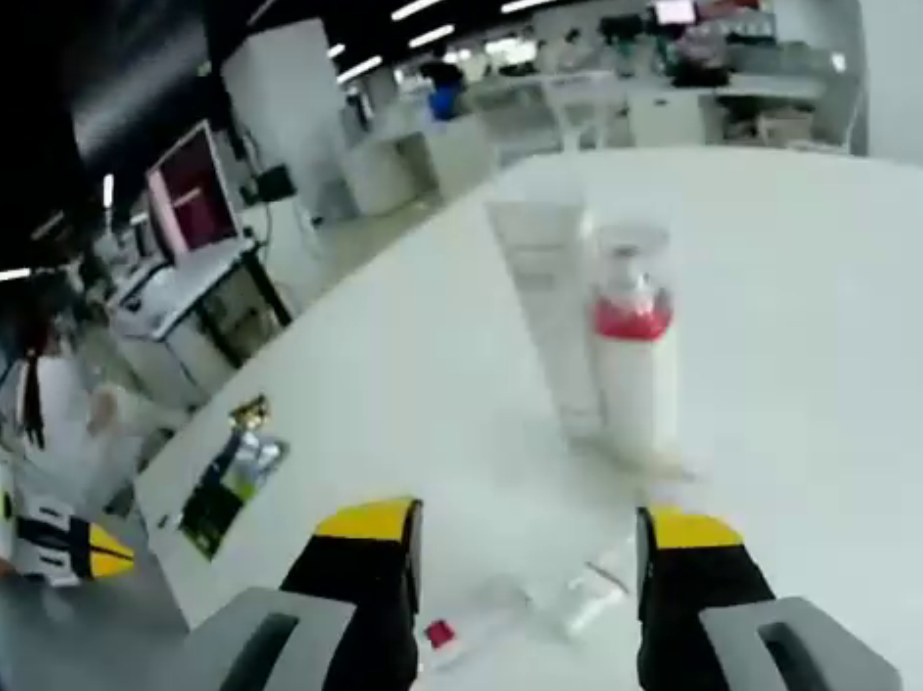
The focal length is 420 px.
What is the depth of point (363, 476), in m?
0.316
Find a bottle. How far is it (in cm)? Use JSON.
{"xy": [635, 333], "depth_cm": 20.5}
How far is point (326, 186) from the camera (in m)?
3.843
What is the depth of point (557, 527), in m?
0.246
